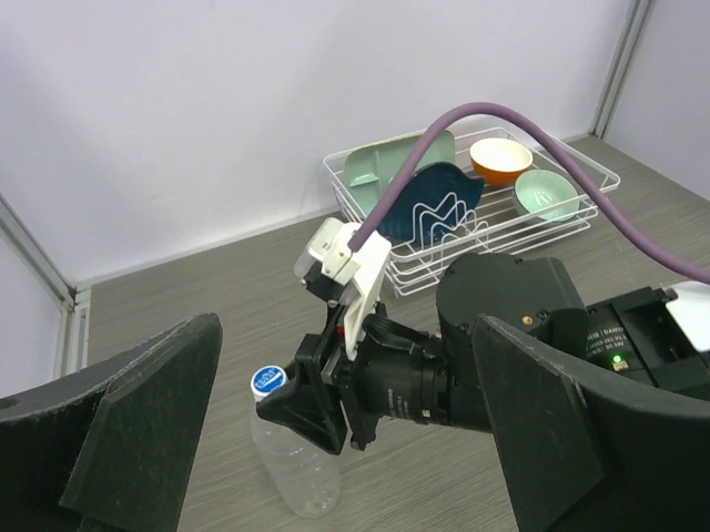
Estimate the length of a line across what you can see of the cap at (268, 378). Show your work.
Real size ≈ 2.9 cm
Edge pixels: (252, 389), (282, 369)
Size in the image = √((282 − 252)² + (389 − 369)²) = 36 px
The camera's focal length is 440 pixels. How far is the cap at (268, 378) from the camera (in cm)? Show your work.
Distance = focal length × real size / size in the image = 440 × 2.9 / 36 = 35.4 cm
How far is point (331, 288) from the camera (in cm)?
24.2
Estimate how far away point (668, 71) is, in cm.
84.1
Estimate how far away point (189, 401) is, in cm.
12.1
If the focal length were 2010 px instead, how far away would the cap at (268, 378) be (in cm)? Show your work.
Distance = focal length × real size / size in the image = 2010 × 2.9 / 36 = 161.9 cm
